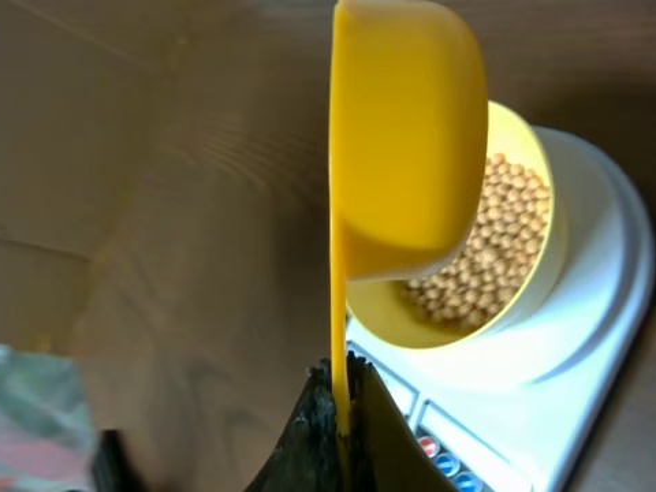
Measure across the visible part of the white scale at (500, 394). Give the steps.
Actual span: about 15.6 cm
Edges: (428, 433), (643, 208)
Apparent span = sqrt((643 - 428)^2 + (433 - 208)^2) = 311 px
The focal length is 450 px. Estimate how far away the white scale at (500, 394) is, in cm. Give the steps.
Distance from the camera = focal length * actual span / apparent span = 450 * 15.6 / 311 = 22.6 cm
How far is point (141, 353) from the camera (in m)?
0.613
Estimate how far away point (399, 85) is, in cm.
8.9
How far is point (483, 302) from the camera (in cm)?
21.0
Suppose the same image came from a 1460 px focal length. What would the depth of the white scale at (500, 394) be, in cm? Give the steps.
Distance from the camera = focal length * actual span / apparent span = 1460 * 15.6 / 311 = 73.2 cm
